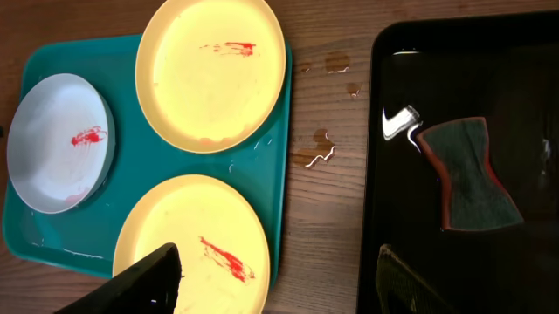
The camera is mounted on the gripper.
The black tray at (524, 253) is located 25 centimetres from the end effector's fingertips.
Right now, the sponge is 20 centimetres from the gripper tips.
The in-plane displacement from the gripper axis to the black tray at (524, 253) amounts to 20 centimetres right and 10 centimetres down.
